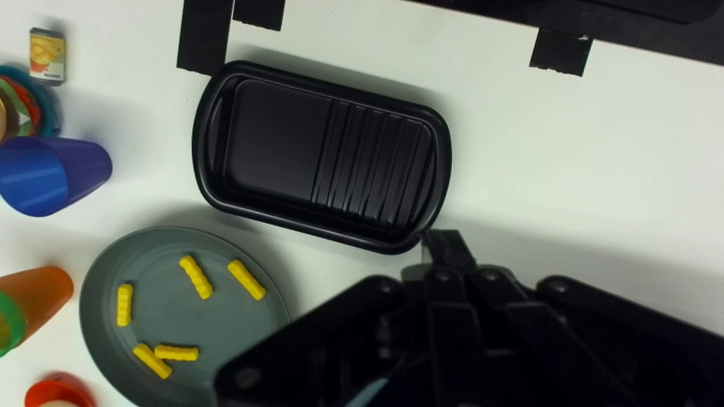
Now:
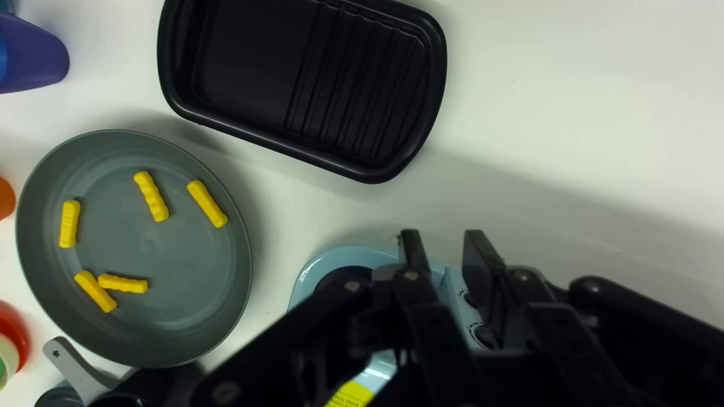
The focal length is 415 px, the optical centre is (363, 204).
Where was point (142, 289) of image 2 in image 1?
[194, 357]
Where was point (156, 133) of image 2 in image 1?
[195, 220]
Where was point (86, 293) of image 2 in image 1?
[144, 363]
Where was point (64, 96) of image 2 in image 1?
[110, 194]
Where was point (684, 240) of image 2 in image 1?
[682, 282]
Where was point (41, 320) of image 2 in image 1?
[106, 389]
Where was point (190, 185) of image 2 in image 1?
[230, 264]
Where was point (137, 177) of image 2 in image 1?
[182, 261]
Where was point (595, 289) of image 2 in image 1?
on the gripper
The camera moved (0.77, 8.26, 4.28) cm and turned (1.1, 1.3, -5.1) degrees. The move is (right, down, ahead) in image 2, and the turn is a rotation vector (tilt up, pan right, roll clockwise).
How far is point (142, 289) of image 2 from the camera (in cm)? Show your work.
Match in image 1: (194, 357)
Lens distortion: small
With the camera's turn undone = (194, 357) rotated by (-1.1, -1.3, 5.1) degrees = (168, 351)
Shift in y = 351 - 289 = 62 px
Pixels from centre = 351 - 204 = 147 px
Depth = (focal length * move down - pixels from centre * move ahead) / shift = (415 * 8.26 - 147 * 4.28) / 62 = (3427.9 - 629.16) / 62 = 2798.74 / 62 = 45.1 cm
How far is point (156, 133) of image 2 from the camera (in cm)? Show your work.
Match in image 1: (195, 220)
Lens distortion: small
With the camera's turn undone = (195, 220) rotated by (-1.1, -1.3, 5.1) degrees = (183, 213)
Shift in y = 213 - 133 = 80 px
Pixels from centre = 213 - 204 = 9 px
Depth = (focal length * move down - pixels from centre * move ahead) / shift = (415 * 8.26 - 9 * 4.28) / 80 = (3427.9 - 38.52) / 80 = 3389.38 / 80 = 42.4 cm
